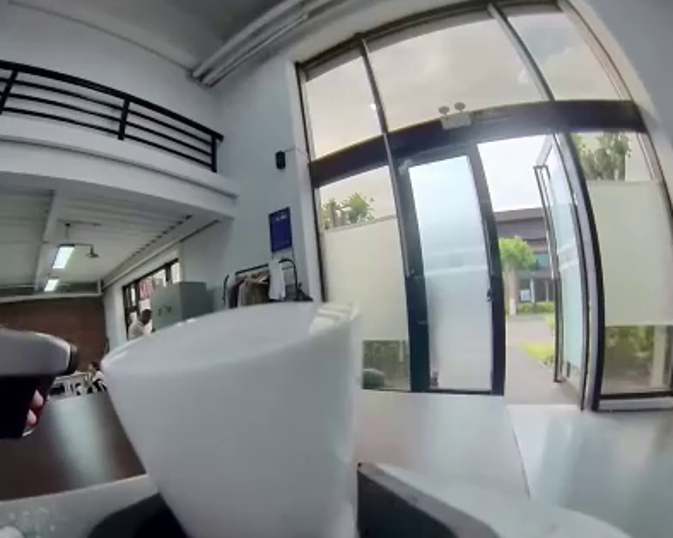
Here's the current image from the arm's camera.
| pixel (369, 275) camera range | 267.0 cm |
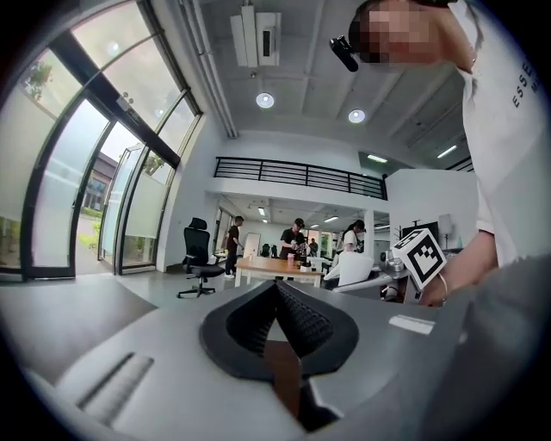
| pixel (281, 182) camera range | 390.3 cm |
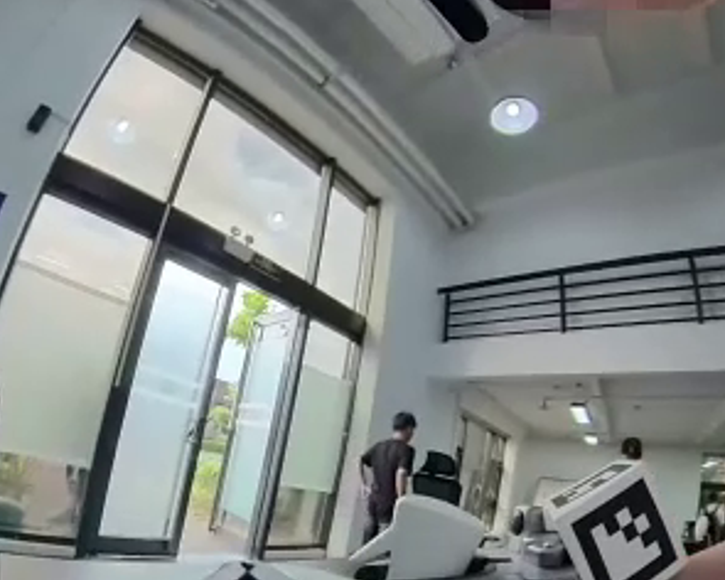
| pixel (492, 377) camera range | 442.3 cm |
